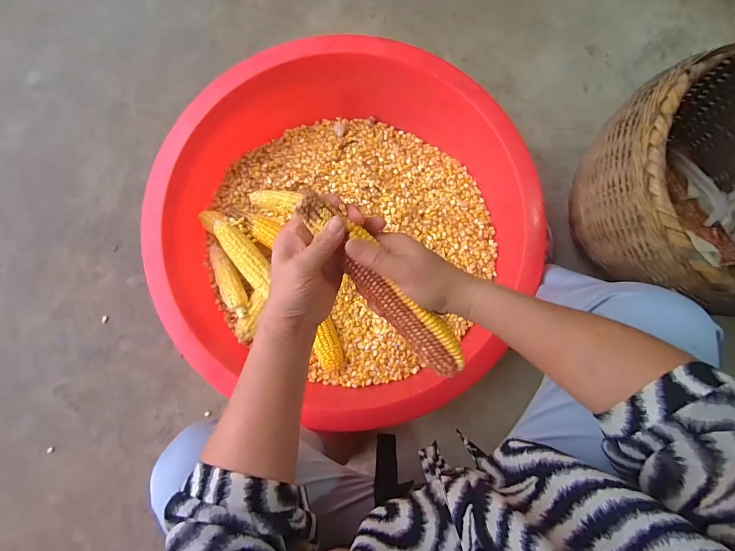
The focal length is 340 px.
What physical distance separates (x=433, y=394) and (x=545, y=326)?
323mm

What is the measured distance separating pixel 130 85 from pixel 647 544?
3.704 ft

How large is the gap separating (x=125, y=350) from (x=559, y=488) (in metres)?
0.85

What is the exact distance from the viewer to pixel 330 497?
398 mm

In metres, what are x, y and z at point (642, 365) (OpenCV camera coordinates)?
(0.212, 0.070, 0.263)

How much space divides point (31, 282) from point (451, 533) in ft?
3.26

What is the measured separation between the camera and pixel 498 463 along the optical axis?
0.35 meters

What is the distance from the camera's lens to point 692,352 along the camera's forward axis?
306mm

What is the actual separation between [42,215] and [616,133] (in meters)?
1.20

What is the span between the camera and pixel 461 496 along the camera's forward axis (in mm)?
287

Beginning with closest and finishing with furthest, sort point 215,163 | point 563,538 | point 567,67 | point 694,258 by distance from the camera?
point 563,538 < point 694,258 < point 215,163 < point 567,67

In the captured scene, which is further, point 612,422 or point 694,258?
point 694,258

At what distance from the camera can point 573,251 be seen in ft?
2.58

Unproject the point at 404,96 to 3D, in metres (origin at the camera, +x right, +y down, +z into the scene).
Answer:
(0.075, -0.368, 0.700)

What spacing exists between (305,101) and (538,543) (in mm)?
780

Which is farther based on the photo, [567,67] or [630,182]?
[567,67]

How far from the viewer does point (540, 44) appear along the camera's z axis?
799 mm

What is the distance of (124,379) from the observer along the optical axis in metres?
0.76

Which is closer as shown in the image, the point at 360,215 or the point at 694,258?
the point at 360,215

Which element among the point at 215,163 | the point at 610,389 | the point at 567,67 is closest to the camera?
the point at 610,389

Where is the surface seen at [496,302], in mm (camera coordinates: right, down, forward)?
(114, 24, 303)

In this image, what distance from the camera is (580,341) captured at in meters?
0.28

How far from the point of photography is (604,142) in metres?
0.57
